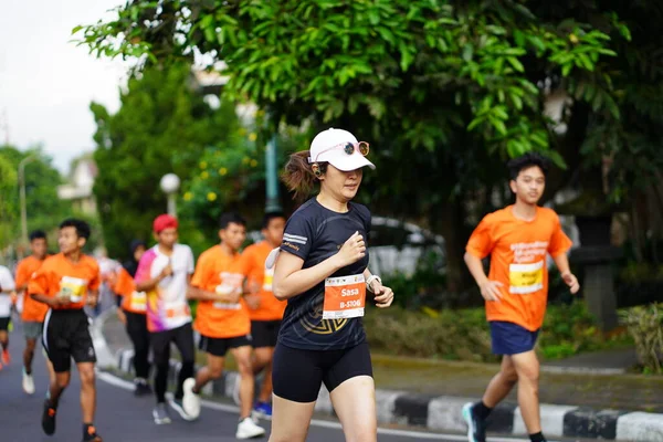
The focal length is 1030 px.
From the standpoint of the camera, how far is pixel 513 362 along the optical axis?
20.3ft

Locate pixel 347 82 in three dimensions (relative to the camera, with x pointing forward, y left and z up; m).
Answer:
(8.20, -0.13, 1.10)

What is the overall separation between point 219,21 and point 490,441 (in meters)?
3.75

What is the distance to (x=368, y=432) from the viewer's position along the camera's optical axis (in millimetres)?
4281

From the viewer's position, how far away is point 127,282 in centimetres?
1113

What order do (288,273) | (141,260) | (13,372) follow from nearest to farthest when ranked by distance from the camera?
1. (288,273)
2. (141,260)
3. (13,372)

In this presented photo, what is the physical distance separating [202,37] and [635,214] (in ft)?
25.3

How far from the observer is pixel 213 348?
8.18 meters

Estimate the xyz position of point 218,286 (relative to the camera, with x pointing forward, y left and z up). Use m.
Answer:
(8.16, 0.90, -0.52)

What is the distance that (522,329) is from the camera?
20.3 ft

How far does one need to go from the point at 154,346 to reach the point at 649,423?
13.4 ft

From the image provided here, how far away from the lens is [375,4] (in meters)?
7.86

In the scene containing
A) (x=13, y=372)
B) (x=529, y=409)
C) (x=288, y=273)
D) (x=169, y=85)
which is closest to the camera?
(x=288, y=273)

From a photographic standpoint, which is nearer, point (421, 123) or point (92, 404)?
point (92, 404)

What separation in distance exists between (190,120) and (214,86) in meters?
26.1

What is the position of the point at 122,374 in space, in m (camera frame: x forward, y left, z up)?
(12.24, 2.49, -1.82)

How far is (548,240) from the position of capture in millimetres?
6410

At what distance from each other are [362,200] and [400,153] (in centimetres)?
189

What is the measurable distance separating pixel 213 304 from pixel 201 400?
1920mm

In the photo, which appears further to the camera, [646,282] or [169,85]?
[169,85]

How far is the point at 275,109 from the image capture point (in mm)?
9977

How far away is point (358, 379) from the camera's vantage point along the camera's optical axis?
4.42 metres

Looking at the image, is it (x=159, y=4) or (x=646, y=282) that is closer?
(x=159, y=4)
